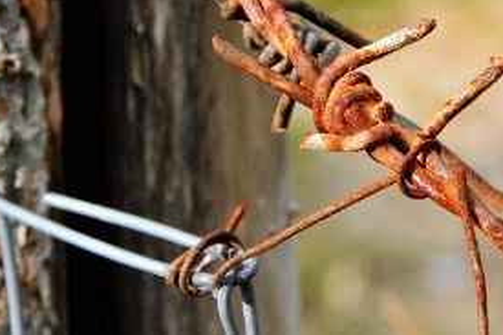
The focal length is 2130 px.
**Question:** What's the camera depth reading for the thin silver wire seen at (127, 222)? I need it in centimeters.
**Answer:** around 57.6 centimetres

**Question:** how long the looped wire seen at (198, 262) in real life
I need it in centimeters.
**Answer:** around 2.1 centimetres

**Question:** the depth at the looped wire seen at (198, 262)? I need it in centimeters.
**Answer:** around 56.8 centimetres

